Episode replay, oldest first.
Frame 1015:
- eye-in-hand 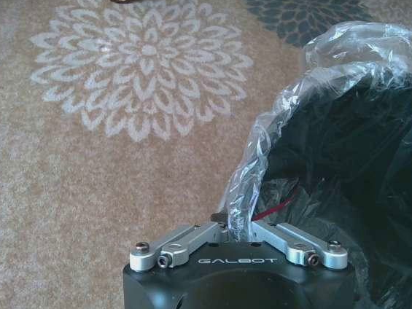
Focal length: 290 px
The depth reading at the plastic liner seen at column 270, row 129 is 6.7 inches.
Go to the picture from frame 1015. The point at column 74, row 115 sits 20.4 inches from the camera.
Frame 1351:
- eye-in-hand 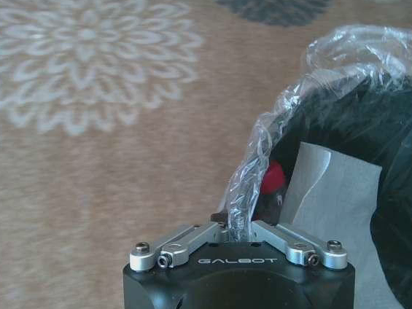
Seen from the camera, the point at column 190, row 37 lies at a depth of 23.5 inches.
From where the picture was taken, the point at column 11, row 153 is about 17.3 inches away.
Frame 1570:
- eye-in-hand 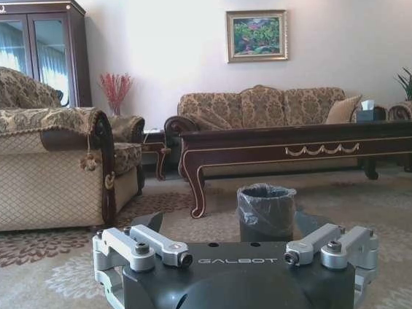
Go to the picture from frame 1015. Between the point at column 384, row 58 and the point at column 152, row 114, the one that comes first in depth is the point at column 384, row 58.
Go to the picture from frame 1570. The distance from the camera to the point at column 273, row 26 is 143.4 inches.
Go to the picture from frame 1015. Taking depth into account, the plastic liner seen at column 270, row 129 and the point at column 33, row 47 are 23.0 inches apart.
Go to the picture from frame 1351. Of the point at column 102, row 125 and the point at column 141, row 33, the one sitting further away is the point at column 141, row 33.
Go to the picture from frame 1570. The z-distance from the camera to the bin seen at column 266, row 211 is 41.6 inches.
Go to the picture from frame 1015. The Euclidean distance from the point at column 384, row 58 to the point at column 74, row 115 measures 19.1 inches.
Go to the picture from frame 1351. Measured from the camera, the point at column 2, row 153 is 17.2 inches away.
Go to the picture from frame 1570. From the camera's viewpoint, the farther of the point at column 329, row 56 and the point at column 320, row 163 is the point at column 329, row 56.
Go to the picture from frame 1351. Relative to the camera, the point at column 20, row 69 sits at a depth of 19.7 inches.
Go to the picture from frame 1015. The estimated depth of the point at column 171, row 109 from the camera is 21.9 inches.
